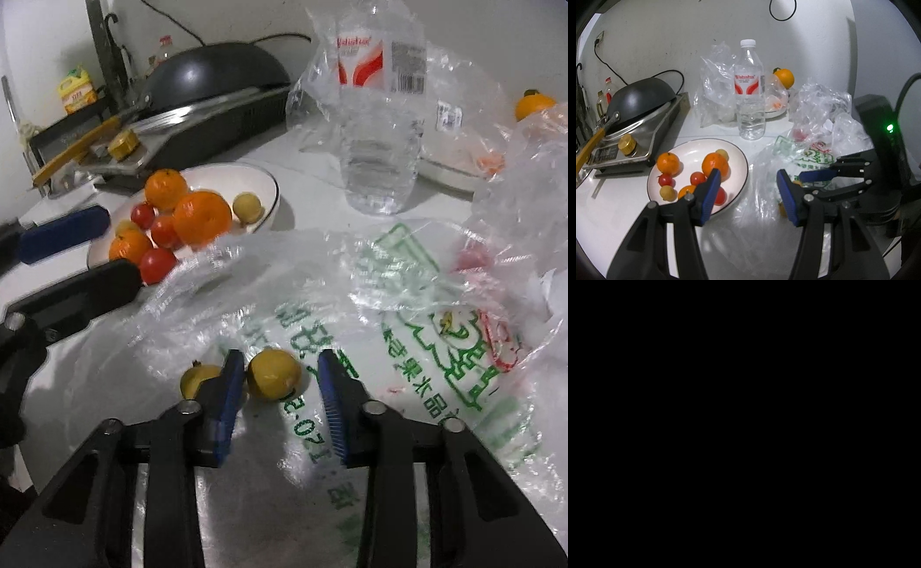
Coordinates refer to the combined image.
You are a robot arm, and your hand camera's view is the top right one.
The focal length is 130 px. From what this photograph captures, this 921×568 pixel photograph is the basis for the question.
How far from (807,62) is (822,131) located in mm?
528

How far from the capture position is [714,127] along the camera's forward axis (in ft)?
1.24

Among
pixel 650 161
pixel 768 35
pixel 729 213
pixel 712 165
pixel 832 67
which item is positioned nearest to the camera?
pixel 729 213

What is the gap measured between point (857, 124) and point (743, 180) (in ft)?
0.94

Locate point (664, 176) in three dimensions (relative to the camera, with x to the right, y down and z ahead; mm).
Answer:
(-137, 62, 181)

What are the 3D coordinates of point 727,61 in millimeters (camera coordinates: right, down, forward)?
(-63, -245, 363)

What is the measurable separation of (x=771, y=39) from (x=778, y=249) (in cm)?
69.4

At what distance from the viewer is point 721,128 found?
0.37m

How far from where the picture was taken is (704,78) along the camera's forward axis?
327mm

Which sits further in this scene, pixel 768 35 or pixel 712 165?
pixel 768 35

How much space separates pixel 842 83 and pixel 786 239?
2.999ft

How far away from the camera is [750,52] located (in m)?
0.23

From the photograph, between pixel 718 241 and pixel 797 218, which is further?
pixel 718 241

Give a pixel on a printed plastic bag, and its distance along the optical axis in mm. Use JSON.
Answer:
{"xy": [813, 157], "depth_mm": 246}

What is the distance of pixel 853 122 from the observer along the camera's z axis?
0.747 ft

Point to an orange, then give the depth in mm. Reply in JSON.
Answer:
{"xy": [784, 78], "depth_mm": 476}

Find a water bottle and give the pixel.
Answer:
(749, 90)

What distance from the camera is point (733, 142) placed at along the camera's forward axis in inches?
12.23

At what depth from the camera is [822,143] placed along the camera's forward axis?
247 mm

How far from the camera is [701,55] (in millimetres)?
464

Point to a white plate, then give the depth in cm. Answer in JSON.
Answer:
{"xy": [735, 155], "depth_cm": 23.2}

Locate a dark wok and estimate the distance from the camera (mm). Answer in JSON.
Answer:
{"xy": [640, 101], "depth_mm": 275}
